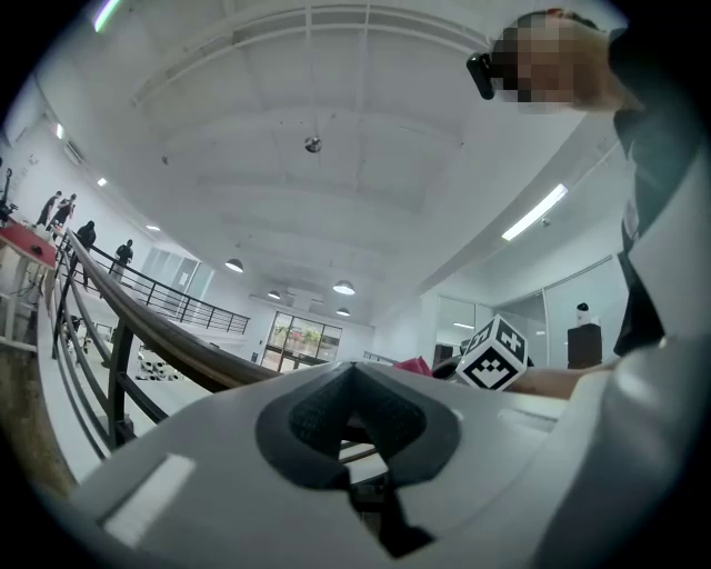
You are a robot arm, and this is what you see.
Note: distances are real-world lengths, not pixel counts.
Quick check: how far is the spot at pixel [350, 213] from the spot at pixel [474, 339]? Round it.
Around 11 feet
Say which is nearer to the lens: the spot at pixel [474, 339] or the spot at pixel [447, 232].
The spot at pixel [474, 339]
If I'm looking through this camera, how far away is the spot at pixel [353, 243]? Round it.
Around 13 feet
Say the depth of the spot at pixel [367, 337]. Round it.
Around 22 feet
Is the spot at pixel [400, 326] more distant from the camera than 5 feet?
Yes
